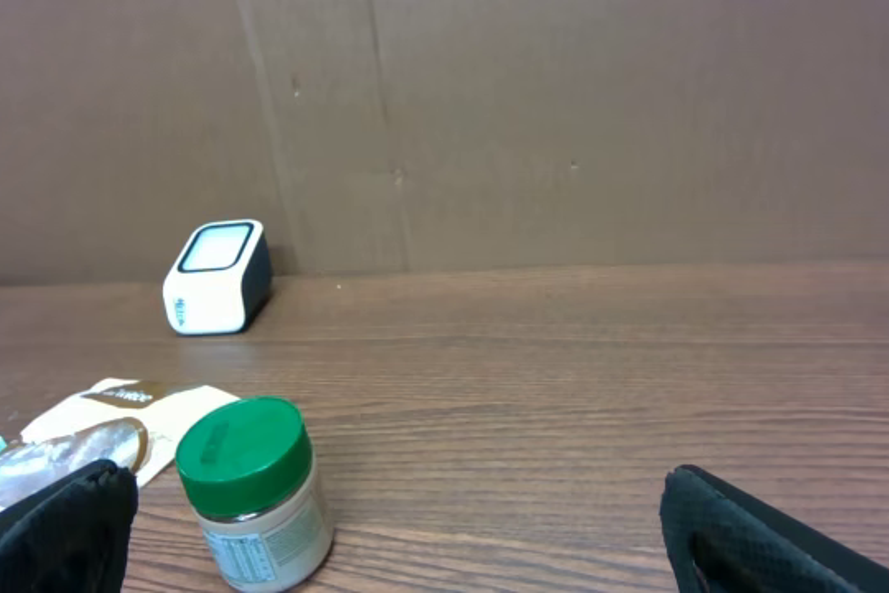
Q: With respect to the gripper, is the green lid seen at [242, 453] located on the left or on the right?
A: left
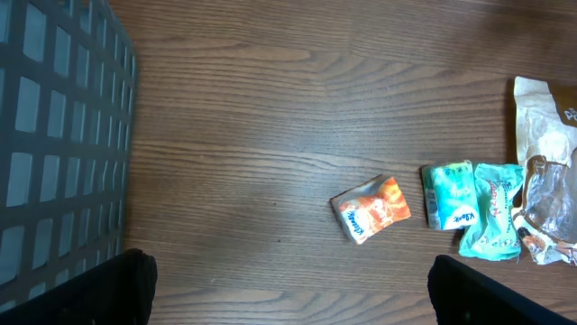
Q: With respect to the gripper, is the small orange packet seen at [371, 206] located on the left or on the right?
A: right
